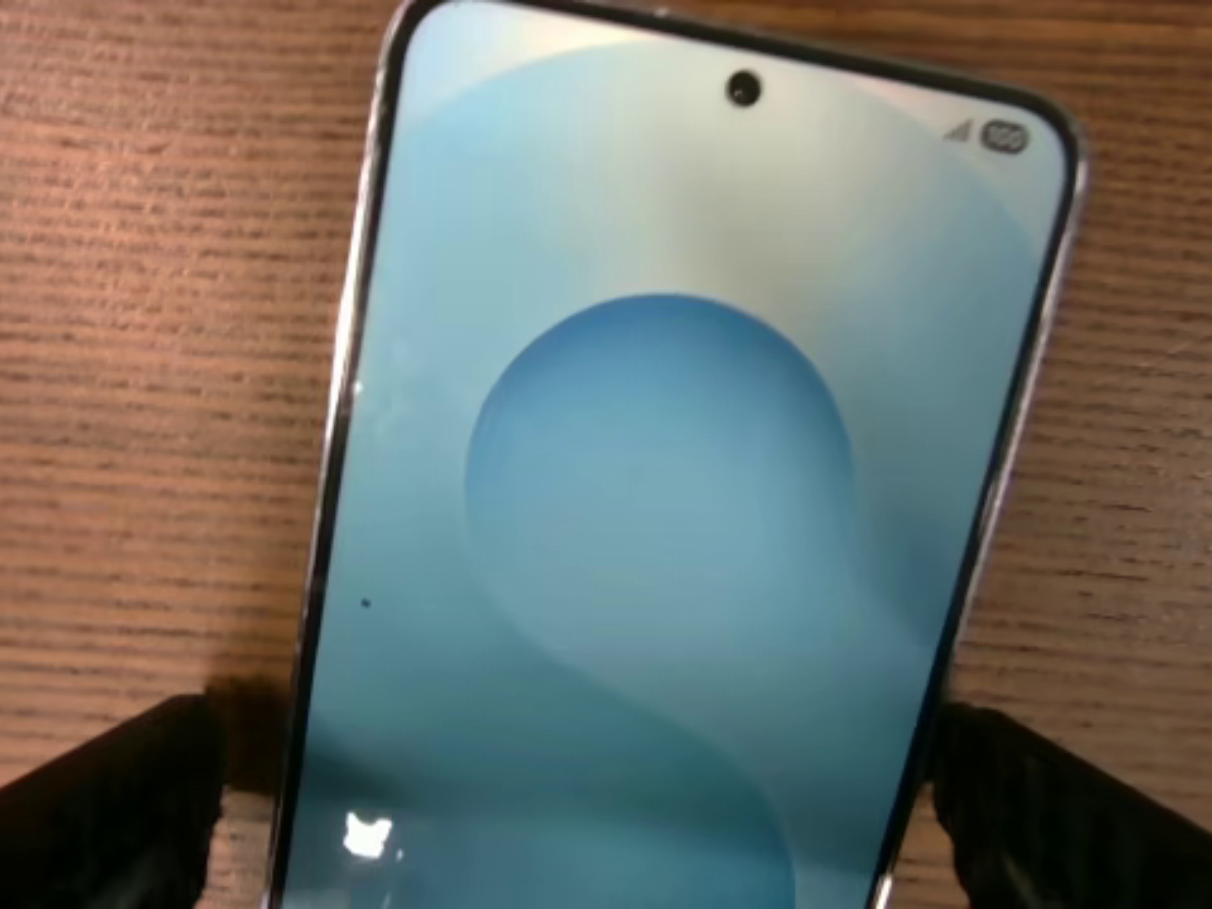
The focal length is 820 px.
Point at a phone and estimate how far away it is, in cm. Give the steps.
Position in the image: (713, 236)
Endpoints: (328, 436), (983, 545)
Size in pixels = √((983 − 328)² + (545 − 436)²) = 664 px
Actual size ≈ 6.9 cm
Depth = focal length × actual size / size in pixels = 820 × 6.9 / 664 = 8.5 cm
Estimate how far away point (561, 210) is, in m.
0.078
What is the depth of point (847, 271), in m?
0.080
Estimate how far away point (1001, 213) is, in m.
0.081
